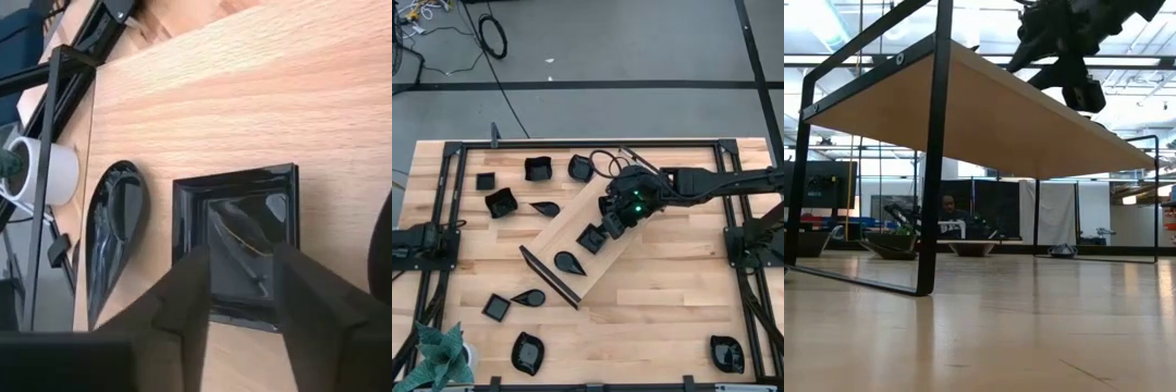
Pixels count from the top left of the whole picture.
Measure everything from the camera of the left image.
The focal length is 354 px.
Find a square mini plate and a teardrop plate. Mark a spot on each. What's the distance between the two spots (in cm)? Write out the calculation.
Square mini plate: at (240, 241), depth: about 14.8 cm
Teardrop plate: at (112, 233), depth: about 20.2 cm
Offset across the image: about 6.8 cm
Depth offset = 20.2 - 14.8 = 5.4 cm
Straight-line distance = sqrt(offset across the image^2 + depth offset^2) = sqrt(6.8^2 + 5.4^2) = 8.7 cm
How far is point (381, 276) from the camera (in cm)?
10.4
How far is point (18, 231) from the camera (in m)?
2.491
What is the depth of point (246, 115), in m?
0.169
